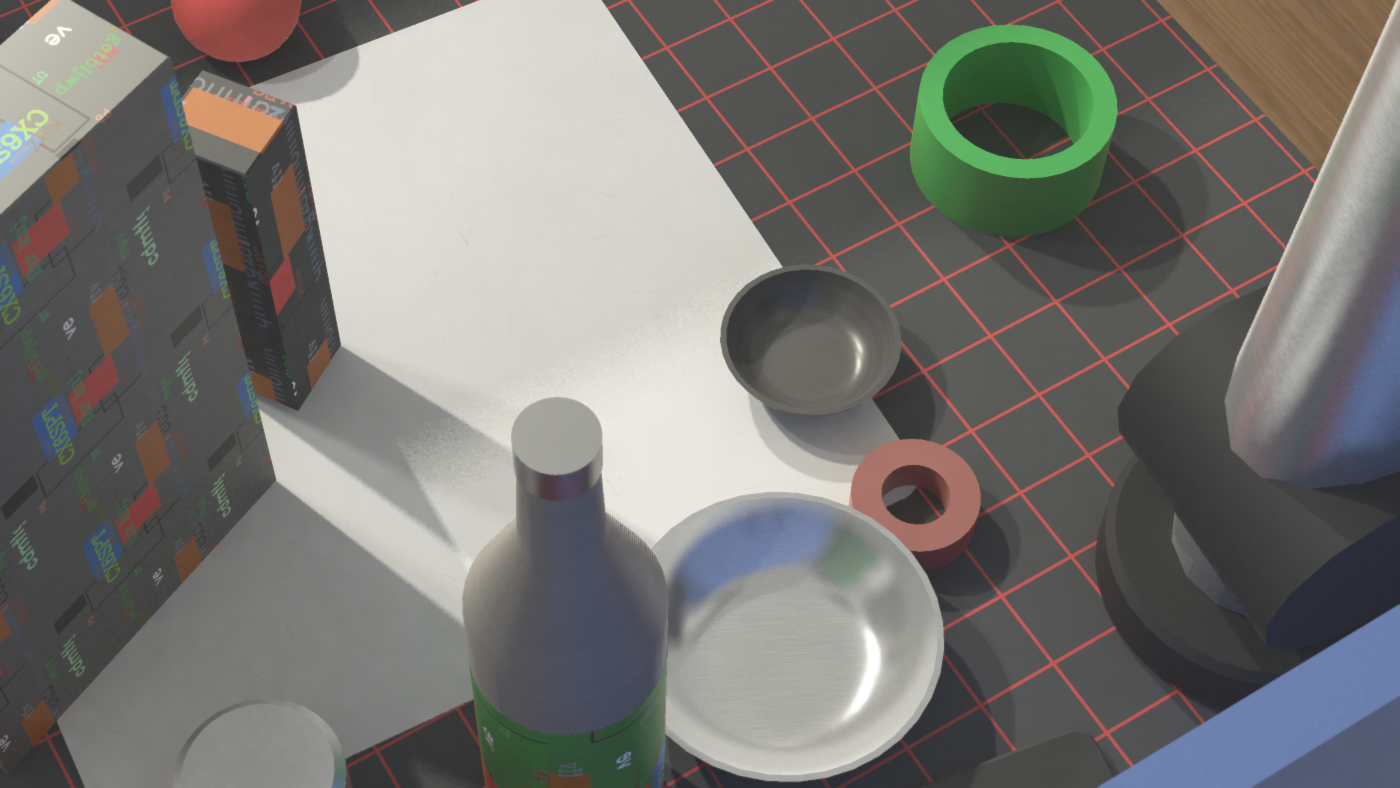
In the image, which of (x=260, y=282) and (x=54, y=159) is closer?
(x=54, y=159)

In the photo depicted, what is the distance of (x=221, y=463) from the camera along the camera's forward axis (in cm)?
105.2

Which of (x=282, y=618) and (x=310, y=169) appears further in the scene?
(x=310, y=169)

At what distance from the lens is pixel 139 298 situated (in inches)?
36.30

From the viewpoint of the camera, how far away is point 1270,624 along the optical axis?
38.27 inches

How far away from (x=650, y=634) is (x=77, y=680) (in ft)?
1.031

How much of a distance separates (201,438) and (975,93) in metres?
0.453

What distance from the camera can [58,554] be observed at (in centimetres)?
96.8

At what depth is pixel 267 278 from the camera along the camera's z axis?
1.039 metres

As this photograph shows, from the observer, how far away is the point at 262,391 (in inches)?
44.49

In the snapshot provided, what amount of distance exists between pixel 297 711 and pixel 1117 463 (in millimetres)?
423

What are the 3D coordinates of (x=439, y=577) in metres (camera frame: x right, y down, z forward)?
(-0.119, 0.084, 1.084)

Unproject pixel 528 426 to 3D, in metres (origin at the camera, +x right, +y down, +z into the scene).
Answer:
(-0.056, 0.011, 0.777)

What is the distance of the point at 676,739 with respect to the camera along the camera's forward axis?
3.305 feet

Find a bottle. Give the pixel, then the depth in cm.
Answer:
[566,623], 83.3 cm

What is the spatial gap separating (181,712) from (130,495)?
0.110m

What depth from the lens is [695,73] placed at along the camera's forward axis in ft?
4.108

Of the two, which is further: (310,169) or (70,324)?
(310,169)
